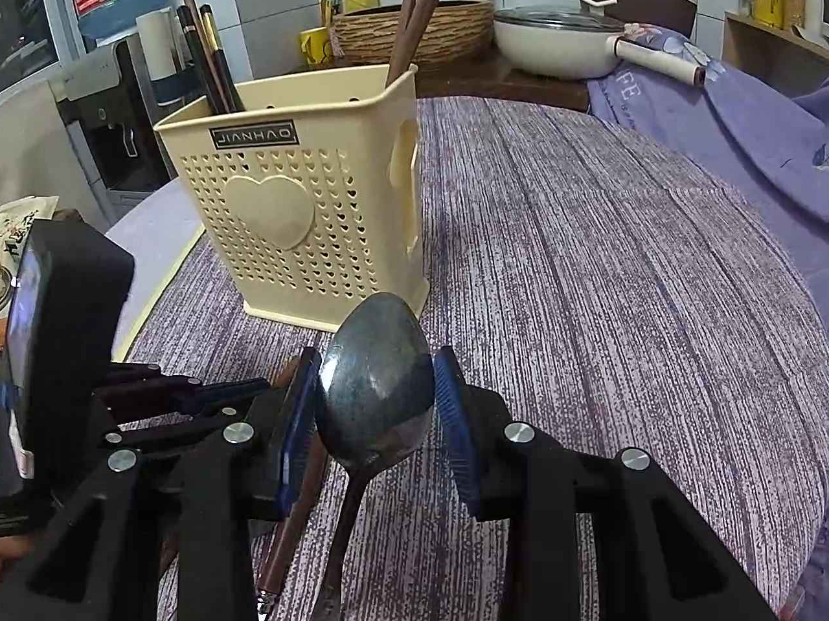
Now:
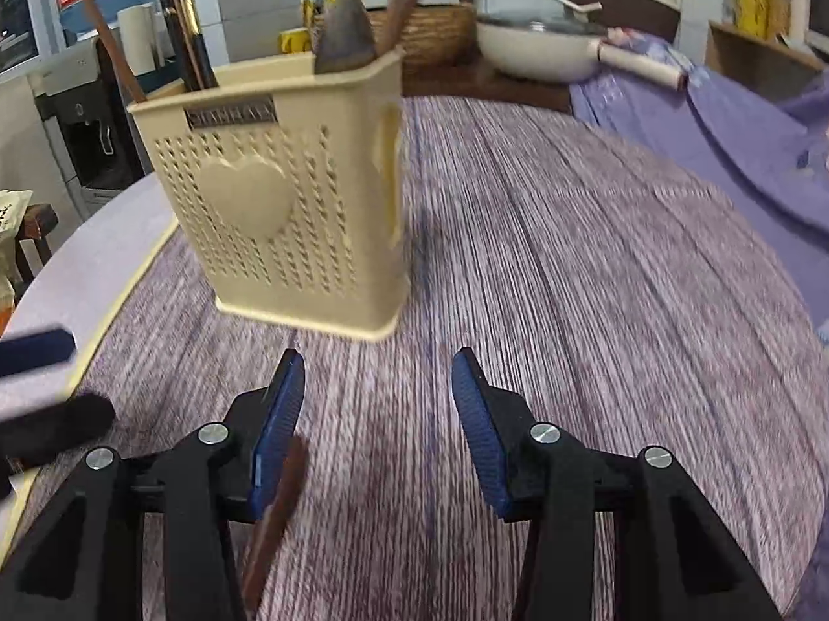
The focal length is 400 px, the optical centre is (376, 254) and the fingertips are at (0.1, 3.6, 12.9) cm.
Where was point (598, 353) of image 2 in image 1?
[607, 354]
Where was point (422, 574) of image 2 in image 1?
[433, 561]
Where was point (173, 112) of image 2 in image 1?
[199, 131]
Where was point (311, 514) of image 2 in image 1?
[333, 505]
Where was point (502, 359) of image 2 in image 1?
[514, 360]
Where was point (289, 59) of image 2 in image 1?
[308, 75]
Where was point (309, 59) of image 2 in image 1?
[328, 74]
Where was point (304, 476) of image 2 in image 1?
[326, 470]
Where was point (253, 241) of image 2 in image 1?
[278, 250]
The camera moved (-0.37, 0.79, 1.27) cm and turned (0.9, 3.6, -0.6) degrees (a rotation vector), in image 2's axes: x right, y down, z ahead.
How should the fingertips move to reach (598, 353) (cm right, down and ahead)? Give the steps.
Match in image 1: (607, 354)
Lens distortion: too large to triangulate
Depth by eye ≈ 20.5 cm
Right of the camera ≈ 13.2 cm
Down from the camera ≈ 5.9 cm
Offset = (right, down, depth) - fingertips = (13.2, 5.9, 20.5) - (0.1, 3.6, 12.9) = (13.1, 2.3, 7.6) cm
Is that point where the fingertips would close? no
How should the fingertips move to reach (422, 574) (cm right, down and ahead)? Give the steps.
Match in image 1: (433, 561)
Lens distortion: too large to triangulate
Depth by eye ≈ 12.7 cm
Right of the camera ≈ 2.0 cm
Down from the camera ≈ 13.5 cm
Offset = (right, down, depth) - fingertips = (2.0, 13.5, 12.7) - (0.1, 3.6, 12.9) = (1.9, 9.9, -0.2) cm
Is that point where the fingertips would close? no
